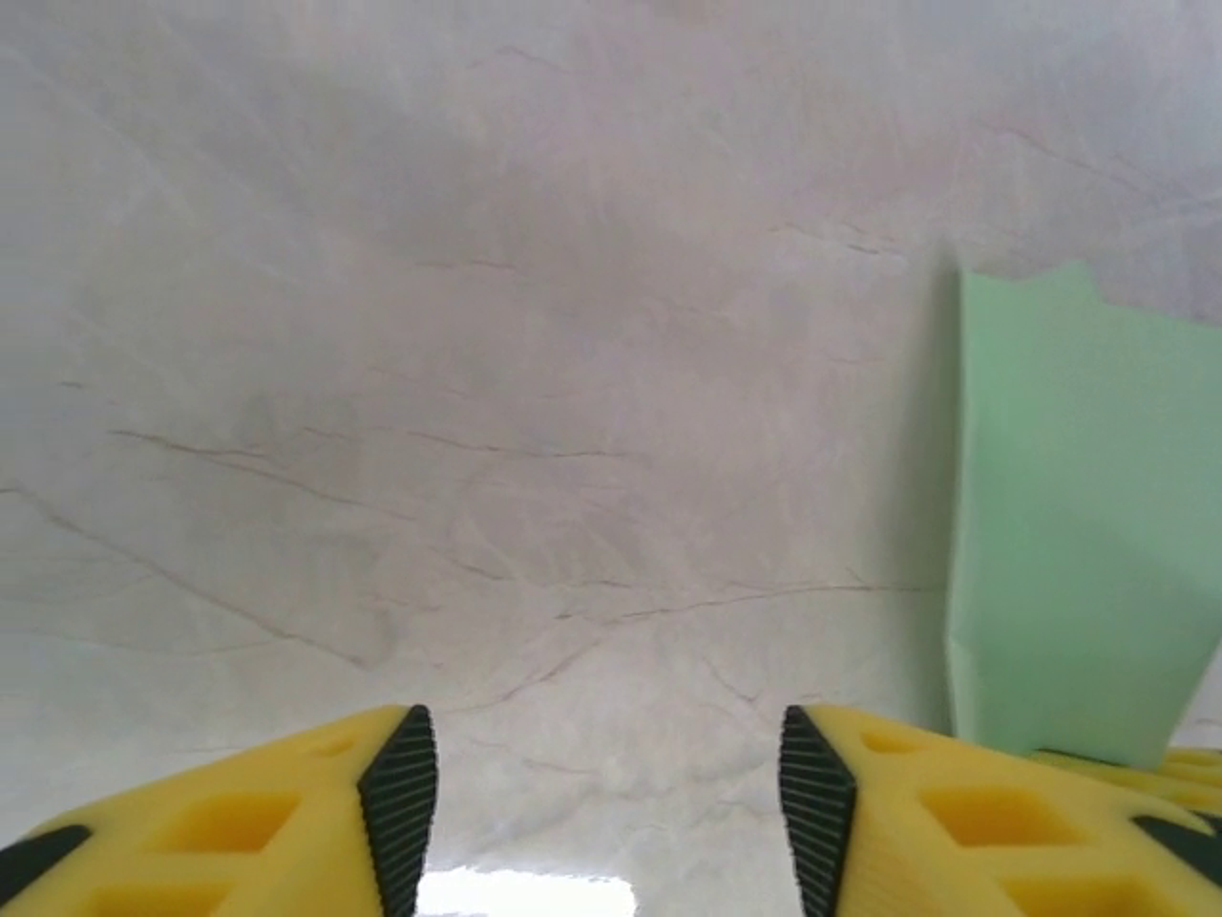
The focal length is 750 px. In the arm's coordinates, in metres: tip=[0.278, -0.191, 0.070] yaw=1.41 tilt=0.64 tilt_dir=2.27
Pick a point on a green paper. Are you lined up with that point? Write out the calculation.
Green paper: pixel (1083, 629)
Going straight down, the gripper lands at: (479, 654)
Offset right in the image ~ 0.152 m
Offset up in the image ~ -0.007 m (measured in the arm's xy plane; from this camera angle, the point appears above the landing spot)
Image right, in the arm's axes = (cos(yaw), sin(yaw)) = (cos(1.41), sin(1.41)) = (0.160, 0.987)
Image up, in the arm's axes = (-sin(yaw), cos(yaw)) = (-0.987, 0.160)
Move = offset right * image right + offset up * image up = 0.152 * (0.160, 0.987) + (-0.007) * (-0.987, 0.160) = (0.031, 0.149) m
Goal = tip + move = (0.278, -0.191) + (0.031, 0.149) = (0.309, -0.042) m
Distance to move = sqrt(0.031**2 + 0.149**2) = 0.152 m
Lined up (within 0.02 m)? 0.152 >= 0.02, so no
